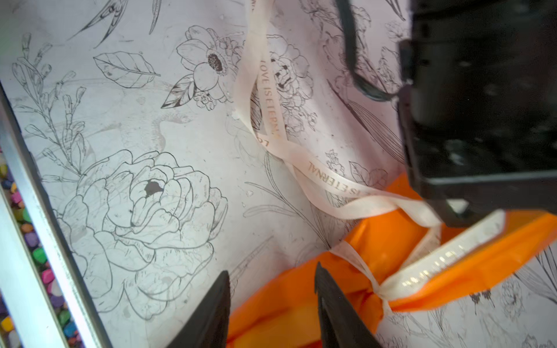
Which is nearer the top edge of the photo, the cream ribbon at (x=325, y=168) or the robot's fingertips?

The cream ribbon at (x=325, y=168)

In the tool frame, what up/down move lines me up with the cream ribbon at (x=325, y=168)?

1.0 in down

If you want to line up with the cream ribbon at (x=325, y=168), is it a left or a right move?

Right

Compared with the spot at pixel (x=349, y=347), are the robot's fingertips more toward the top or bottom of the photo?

Top

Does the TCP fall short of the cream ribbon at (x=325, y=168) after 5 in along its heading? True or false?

True

